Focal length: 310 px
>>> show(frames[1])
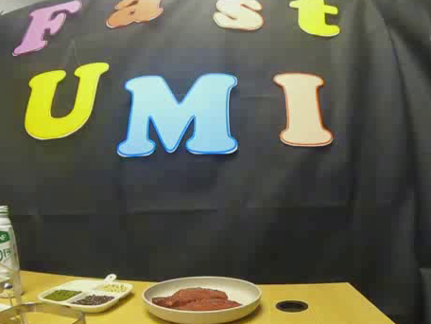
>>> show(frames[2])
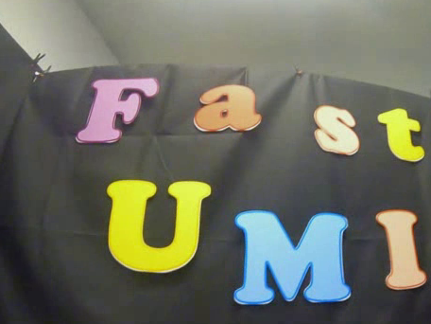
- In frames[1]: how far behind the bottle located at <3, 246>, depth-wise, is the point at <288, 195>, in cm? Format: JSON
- {"answer_cm": 37}
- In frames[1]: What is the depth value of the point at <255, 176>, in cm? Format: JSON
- {"answer_cm": 87}
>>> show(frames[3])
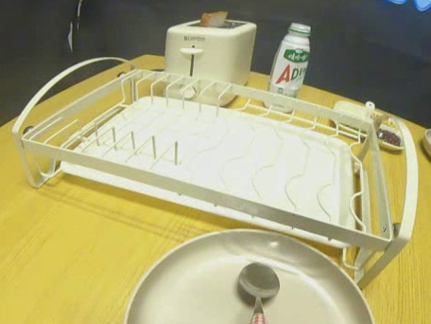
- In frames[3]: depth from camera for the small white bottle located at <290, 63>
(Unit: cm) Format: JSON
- {"answer_cm": 50}
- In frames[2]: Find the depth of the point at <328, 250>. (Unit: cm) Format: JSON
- {"answer_cm": 84}
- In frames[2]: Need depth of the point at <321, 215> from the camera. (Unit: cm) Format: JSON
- {"answer_cm": 91}
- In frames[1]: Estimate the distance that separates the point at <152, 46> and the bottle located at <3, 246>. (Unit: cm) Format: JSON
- {"answer_cm": 86}
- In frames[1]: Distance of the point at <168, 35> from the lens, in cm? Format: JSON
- {"answer_cm": 104}
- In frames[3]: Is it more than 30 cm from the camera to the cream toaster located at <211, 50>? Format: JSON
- {"answer": true}
